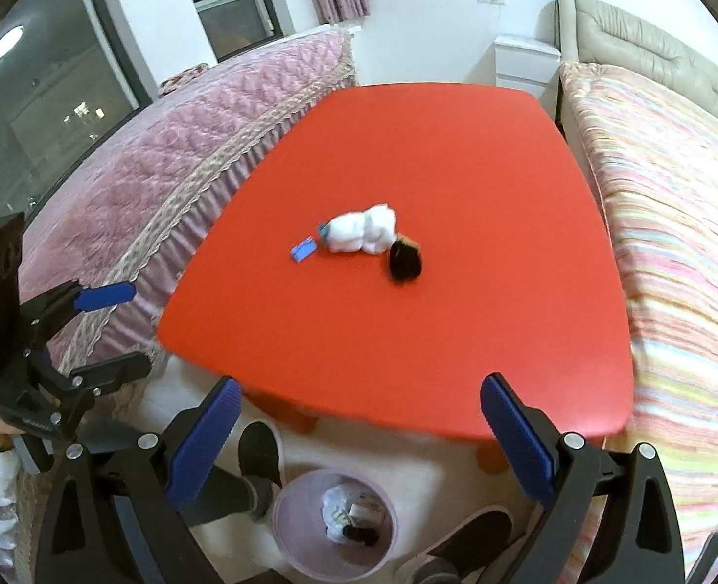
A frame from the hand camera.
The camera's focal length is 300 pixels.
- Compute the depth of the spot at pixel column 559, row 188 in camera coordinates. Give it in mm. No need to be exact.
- About 316 mm
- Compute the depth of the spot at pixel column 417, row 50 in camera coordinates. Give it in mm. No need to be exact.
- About 1484 mm
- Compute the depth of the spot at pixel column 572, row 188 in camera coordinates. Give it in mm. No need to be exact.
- About 312 mm
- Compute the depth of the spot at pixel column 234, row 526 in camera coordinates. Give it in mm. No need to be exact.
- About 538 mm
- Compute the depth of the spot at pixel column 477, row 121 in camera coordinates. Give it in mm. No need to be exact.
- About 443 mm
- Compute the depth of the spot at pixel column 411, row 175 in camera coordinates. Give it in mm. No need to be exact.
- About 375 mm
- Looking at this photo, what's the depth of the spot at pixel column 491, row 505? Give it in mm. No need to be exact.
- About 476 mm
